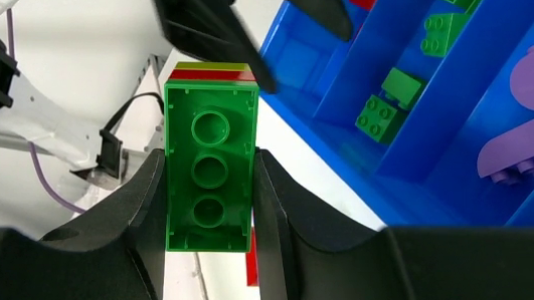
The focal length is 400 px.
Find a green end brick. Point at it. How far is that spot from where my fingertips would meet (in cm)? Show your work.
Where the fingertips would meet: pixel (212, 157), depth ~ 14.9 cm
Green end brick: pixel (210, 115), depth ~ 13.3 cm
Forward = object depth - fingertip depth = 13.3 - 14.9 = -1.6 cm
Right of the fingertips ~ 0.0 cm
Down from the fingertips ~ -1.6 cm
Distance = sqrt(forward**2 + right**2 + down**2) = sqrt((-1.6)**2 + 0.0**2 + (-1.6)**2) = 2.3 cm
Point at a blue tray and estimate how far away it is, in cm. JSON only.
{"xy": [420, 180], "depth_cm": 29.7}
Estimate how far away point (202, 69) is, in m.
0.147
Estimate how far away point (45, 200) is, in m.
1.275
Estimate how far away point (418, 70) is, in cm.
33.2
